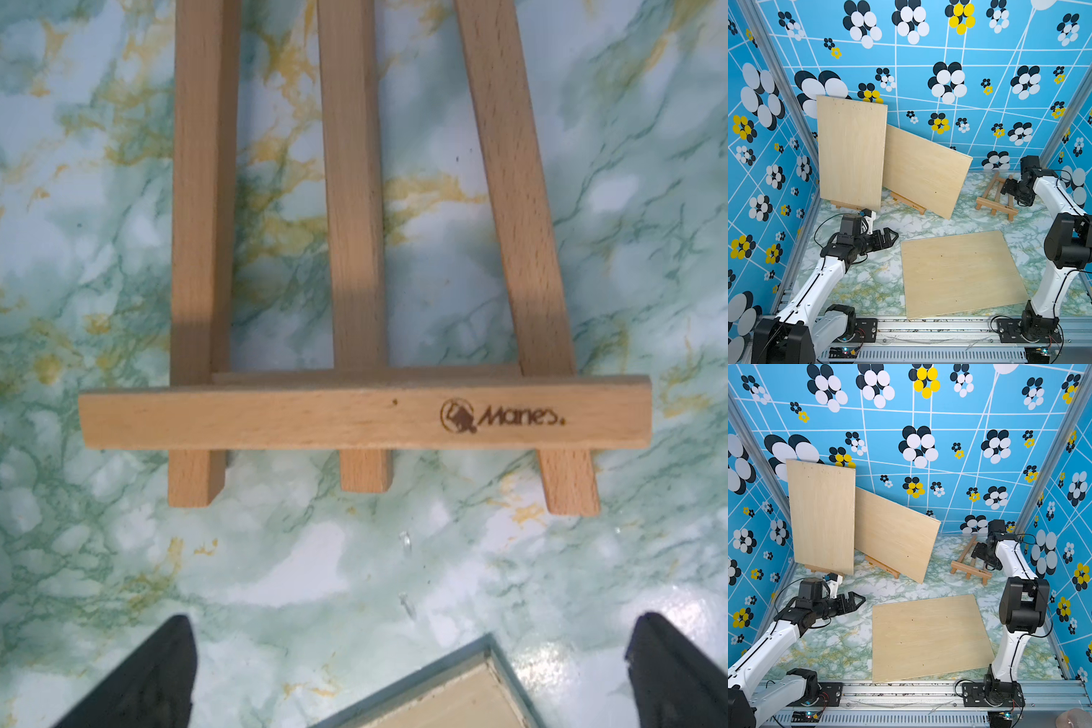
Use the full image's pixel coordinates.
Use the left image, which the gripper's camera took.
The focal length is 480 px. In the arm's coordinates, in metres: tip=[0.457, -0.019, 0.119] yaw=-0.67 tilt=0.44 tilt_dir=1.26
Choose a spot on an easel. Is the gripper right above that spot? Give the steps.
Easel: at (363, 422)
Spot straight below the gripper: (444, 482)
Error right in the picture ≈ -0.022 m
Error up in the picture ≈ 0.031 m
Picture right, in the arm's axes = (cos(yaw), sin(yaw)) = (cos(-0.67), sin(-0.67)) = (0.784, -0.621)
Picture up, in the arm's axes = (-sin(yaw), cos(yaw)) = (0.621, 0.784)
Move = error right × picture right + error up × picture up = -0.022 × (0.784, -0.621) + 0.031 × (0.621, 0.784) = (0.002, 0.038) m
Goal = tip + move = (0.457, -0.019) + (0.002, 0.038) = (0.459, 0.019) m
Distance to move = √(0.002² + 0.038²) = 0.038 m
Lined up (within 0.02 m)? 0.038 ≥ 0.02, so no
